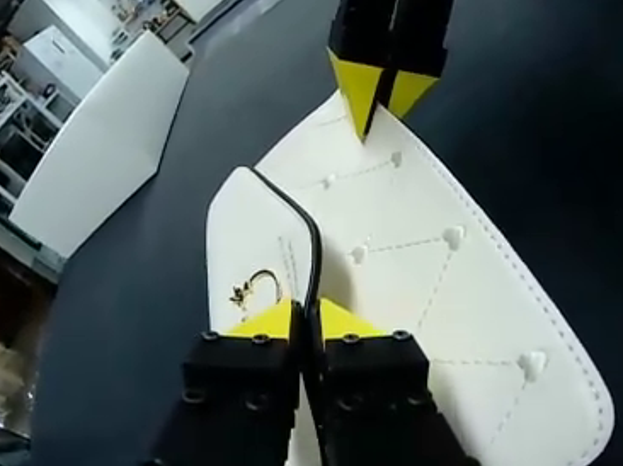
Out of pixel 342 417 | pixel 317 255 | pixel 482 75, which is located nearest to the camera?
pixel 342 417

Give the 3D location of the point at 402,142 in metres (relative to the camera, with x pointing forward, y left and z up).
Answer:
(0.150, -0.040, 0.039)

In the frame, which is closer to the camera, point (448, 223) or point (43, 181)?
point (448, 223)

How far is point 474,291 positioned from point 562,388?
0.04 metres

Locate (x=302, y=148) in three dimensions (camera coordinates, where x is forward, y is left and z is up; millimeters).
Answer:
(196, 5, 47)

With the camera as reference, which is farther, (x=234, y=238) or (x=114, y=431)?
(x=114, y=431)

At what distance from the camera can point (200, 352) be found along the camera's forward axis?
84 millimetres

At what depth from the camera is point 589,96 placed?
15.2 cm

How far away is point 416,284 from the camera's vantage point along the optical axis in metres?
0.12

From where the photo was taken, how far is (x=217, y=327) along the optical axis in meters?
0.18

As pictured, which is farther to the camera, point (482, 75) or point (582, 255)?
point (482, 75)

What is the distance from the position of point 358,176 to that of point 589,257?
0.378ft

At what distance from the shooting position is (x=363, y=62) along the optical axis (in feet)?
0.47

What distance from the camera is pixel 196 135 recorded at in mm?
473

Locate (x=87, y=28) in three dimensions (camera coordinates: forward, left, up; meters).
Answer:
(4.081, 3.481, 3.013)

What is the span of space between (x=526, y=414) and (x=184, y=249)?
12.24 inches

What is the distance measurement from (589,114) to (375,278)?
0.503 feet

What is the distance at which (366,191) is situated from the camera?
15.3 centimetres

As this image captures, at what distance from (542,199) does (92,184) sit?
21.83 inches

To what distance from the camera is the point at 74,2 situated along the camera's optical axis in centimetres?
389.0

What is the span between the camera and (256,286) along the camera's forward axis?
161 mm

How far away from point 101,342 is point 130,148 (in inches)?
10.61

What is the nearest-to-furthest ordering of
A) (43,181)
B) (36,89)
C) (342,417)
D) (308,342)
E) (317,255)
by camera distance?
(342,417), (308,342), (317,255), (43,181), (36,89)
